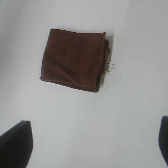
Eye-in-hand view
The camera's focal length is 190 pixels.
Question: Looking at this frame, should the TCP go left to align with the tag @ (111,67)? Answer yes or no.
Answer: No.

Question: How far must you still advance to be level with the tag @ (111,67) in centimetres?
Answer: 31.9

